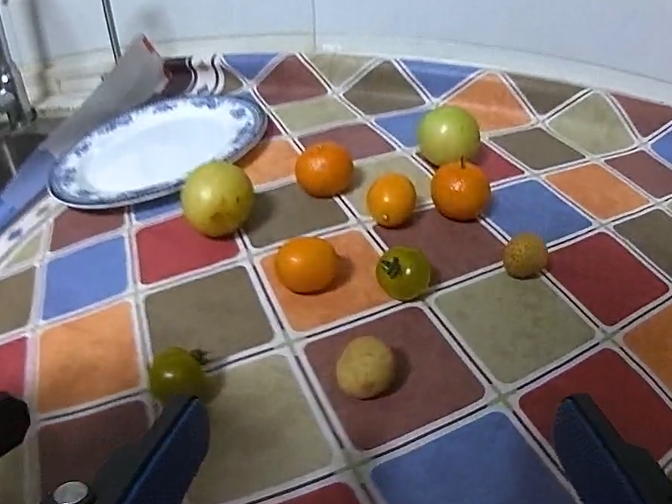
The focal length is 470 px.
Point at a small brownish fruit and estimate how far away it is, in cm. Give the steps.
Pixel: (524, 255)
Endpoints: (525, 232), (525, 279)
Size in pixels = 279 - 232 = 47 px
True size ≈ 2.7 cm
Distance from the camera = focal length × true size / size in pixels = 470 × 2.7 / 47 = 27.0 cm
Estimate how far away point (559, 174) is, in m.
0.365
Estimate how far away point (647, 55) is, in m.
0.400
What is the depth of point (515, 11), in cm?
41.5
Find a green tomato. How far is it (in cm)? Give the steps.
Pixel: (403, 273)
Endpoints: (376, 274), (432, 274)
Size in pixels = 432 - 376 = 56 px
True size ≈ 3.0 cm
Distance from the camera = focal length × true size / size in pixels = 470 × 3.0 / 56 = 25.2 cm
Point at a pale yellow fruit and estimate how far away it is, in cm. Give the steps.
Pixel: (366, 365)
Endpoints: (366, 335), (366, 400)
Size in pixels = 400 - 335 = 65 px
True size ≈ 2.9 cm
Distance from the camera = focal length × true size / size in pixels = 470 × 2.9 / 65 = 21.0 cm
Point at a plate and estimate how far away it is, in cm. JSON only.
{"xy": [147, 154], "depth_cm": 39.8}
